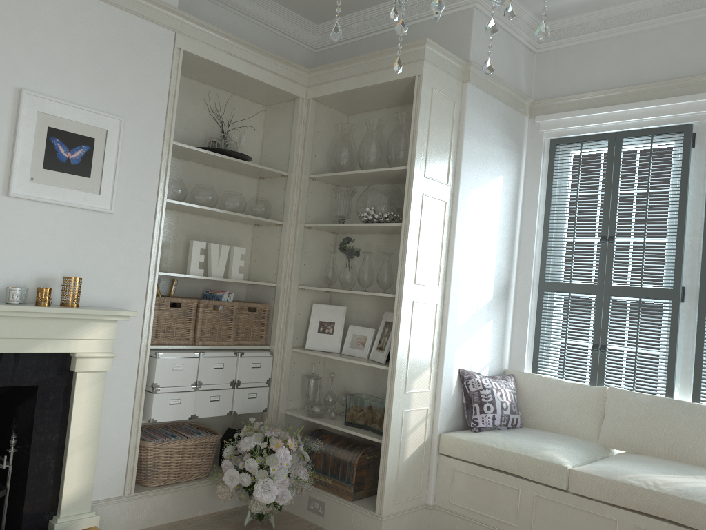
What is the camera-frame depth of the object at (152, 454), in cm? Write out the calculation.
Opposite edges: (152, 425), (152, 485)
Physical span across the line of sight ~ 34.3 cm
Apparent span = 485 - 425 = 60 px
Focal length ~ 610 px
Depth = focal length * physical span / apparent span = 610 * 34.3 / 60 = 348.7 cm
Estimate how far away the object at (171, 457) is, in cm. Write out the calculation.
Opposite edges: (171, 424), (171, 483)
Physical span across the line of sight ~ 35.5 cm
Apparent span = 483 - 424 = 59 px
Depth = focal length * physical span / apparent span = 610 * 35.5 / 59 = 367.0 cm
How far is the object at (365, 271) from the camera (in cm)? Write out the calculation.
Opposite edges: (365, 251), (365, 291)
Physical span across the line of sight ~ 24.8 cm
Apparent span = 291 - 251 = 40 px
Depth = focal length * physical span / apparent span = 610 * 24.8 / 40 = 378.2 cm
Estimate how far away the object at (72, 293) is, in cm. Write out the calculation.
Opposite edges: (72, 277), (69, 307)
Physical span across the line of sight ~ 14.4 cm
Apparent span = sqrt((72 - 69)**2 + (307 - 277)**2) = 30 px
Depth = focal length * physical span / apparent span = 610 * 14.4 / 30 = 292.8 cm
